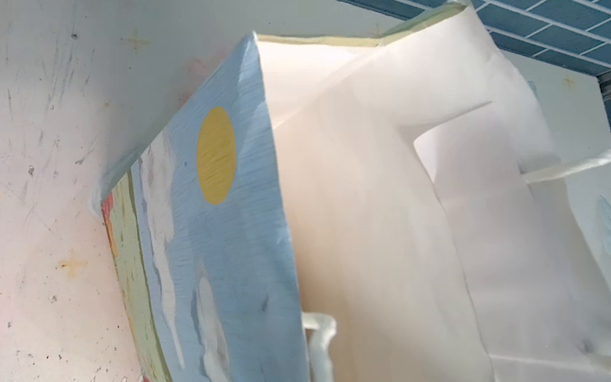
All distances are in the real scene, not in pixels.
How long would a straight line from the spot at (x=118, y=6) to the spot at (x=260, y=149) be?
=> About 36.6 cm
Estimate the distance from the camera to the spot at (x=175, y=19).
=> About 41.0 cm
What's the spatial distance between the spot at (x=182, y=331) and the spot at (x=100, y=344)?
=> About 18.8 cm
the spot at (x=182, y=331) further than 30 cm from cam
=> No
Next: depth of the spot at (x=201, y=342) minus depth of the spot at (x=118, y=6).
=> About -22.5 cm
